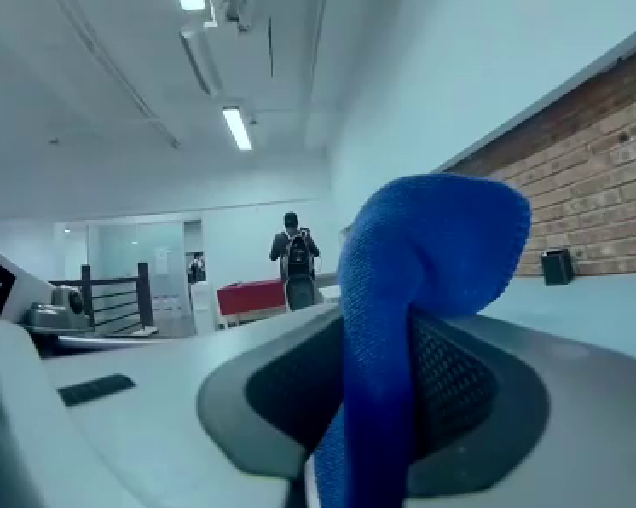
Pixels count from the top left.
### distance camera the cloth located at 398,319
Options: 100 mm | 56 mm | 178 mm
100 mm

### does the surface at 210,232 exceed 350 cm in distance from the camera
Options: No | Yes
Yes

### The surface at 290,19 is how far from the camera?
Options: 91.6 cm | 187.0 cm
187.0 cm

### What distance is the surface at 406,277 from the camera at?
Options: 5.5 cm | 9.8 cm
9.8 cm

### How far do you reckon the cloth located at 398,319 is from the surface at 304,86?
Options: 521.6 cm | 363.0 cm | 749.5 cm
363.0 cm

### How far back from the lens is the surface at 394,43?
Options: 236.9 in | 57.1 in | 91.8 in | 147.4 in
57.1 in

